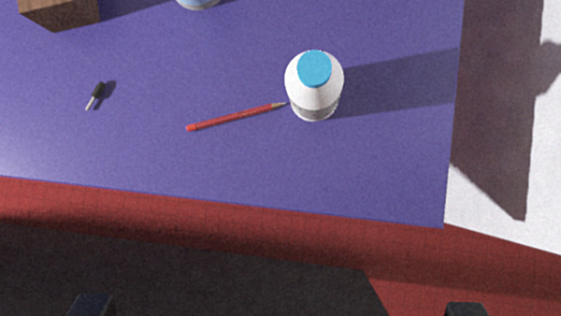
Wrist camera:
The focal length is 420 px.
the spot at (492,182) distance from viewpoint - 61.0 centimeters
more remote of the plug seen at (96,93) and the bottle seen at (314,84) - the plug
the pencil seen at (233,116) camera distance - 48.0 centimeters
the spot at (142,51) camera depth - 50.1 centimeters
